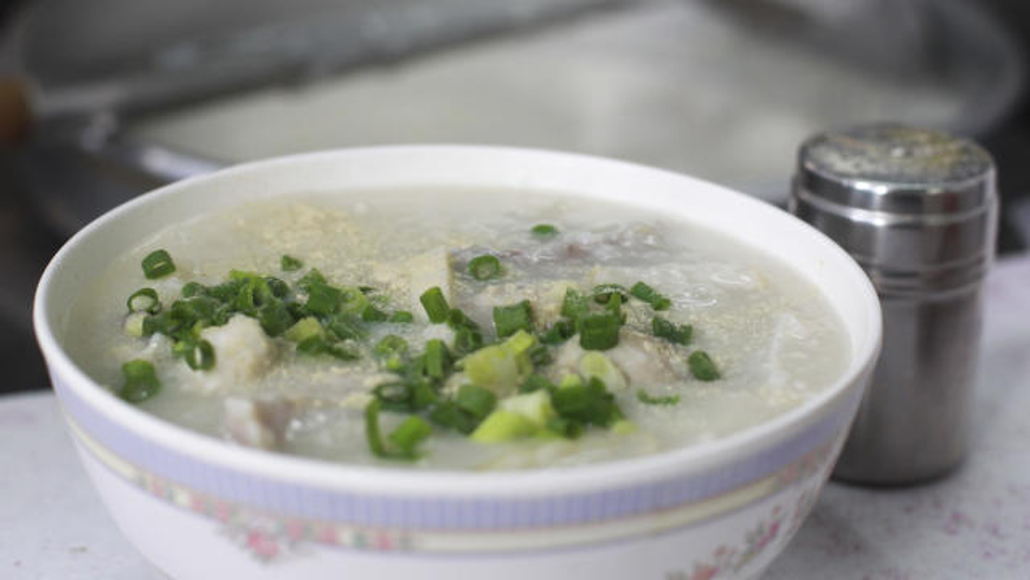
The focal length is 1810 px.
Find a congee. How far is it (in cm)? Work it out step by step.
Position in the image: (454, 331)
Edge pixels: (74, 318), (847, 343)
Size in pixels = √((847 - 74)² + (343 - 318)²) = 773 px
True size ≈ 16.3 cm
Depth = focal length · true size / size in pixels = 1810 · 16.3 / 773 = 38.2 cm
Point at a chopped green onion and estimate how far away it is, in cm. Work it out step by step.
Position in the image: (586, 403)
Edge pixels: (551, 397), (622, 413)
Size in pixels = √((622 - 551)² + (413 - 397)²) = 73 px
True size ≈ 1.4 cm
Depth = focal length · true size / size in pixels = 1810 · 1.4 / 73 = 34.7 cm
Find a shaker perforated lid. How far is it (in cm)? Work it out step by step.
Position in the image: (902, 200)
Edge pixels: (799, 163), (993, 236)
Size in pixels = √((993 - 799)² + (236 - 163)²) = 207 px
True size ≈ 5.1 cm
Depth = focal length · true size / size in pixels = 1810 · 5.1 / 207 = 44.6 cm
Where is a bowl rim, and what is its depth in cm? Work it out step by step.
Position in the image: (444, 479)
Edge pixels: (45, 356), (869, 369)
Size in pixels = √((869 - 45)² + (369 - 356)²) = 824 px
True size ≈ 14.1 cm
Depth = focal length · true size / size in pixels = 1810 · 14.1 / 824 = 31.0 cm
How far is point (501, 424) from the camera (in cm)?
33.8
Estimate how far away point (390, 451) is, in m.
0.337
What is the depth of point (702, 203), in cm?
44.1
